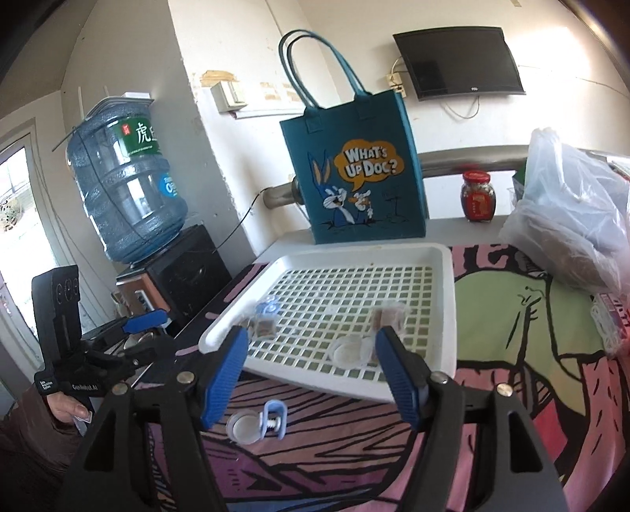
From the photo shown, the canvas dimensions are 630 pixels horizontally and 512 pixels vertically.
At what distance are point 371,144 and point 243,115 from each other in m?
0.408

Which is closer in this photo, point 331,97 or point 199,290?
point 199,290

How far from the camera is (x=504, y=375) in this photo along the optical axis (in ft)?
0.522

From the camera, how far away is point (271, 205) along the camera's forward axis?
2.229 feet

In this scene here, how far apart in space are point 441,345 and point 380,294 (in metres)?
0.135

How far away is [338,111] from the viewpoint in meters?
0.409

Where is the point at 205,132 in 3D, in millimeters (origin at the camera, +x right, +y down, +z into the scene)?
(-262, -328, 486)

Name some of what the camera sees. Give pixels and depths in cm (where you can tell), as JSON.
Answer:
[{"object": "red jar", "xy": [478, 197], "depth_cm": 38.9}, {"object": "full plastic bag", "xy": [571, 213]}, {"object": "water bottle", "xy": [126, 189]}, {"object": "clear round lid", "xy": [347, 353]}]

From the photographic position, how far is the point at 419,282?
0.313 m

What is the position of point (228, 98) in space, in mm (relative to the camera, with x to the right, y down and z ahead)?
(-215, -429, 484)

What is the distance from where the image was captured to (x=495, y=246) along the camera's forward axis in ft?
1.043

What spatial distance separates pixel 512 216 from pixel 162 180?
72.0 cm

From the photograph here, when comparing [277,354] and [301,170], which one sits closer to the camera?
[277,354]

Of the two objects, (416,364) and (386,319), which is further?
(386,319)

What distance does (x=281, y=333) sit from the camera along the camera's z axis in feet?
1.025

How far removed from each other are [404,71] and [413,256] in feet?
4.621

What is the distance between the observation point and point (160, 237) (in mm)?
471

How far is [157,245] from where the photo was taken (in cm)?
48.3
